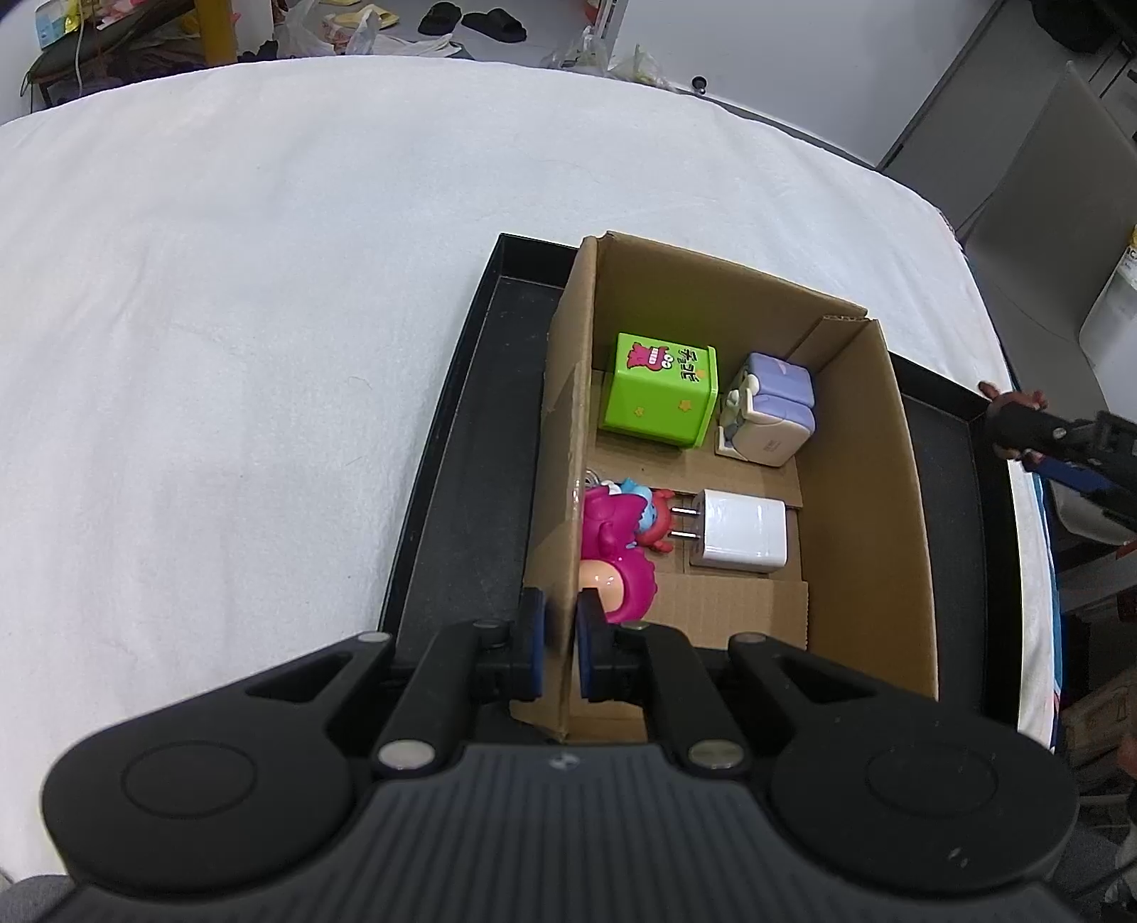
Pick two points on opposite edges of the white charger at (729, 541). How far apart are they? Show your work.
Physical size ~ 3.8 cm
Endpoints: (726, 568), (735, 494)
Apparent size = sqrt((735 - 726)**2 + (568 - 494)**2) = 75 px
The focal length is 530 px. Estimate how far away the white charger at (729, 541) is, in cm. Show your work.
Distance from the camera = focal length * physical size / apparent size = 530 * 3.8 / 75 = 26.9 cm
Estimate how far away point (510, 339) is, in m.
0.296
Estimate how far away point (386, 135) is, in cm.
35.8
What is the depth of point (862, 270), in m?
0.402
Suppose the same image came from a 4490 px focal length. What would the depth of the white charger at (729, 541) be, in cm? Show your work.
Distance from the camera = focal length * physical size / apparent size = 4490 * 3.8 / 75 = 227.5 cm
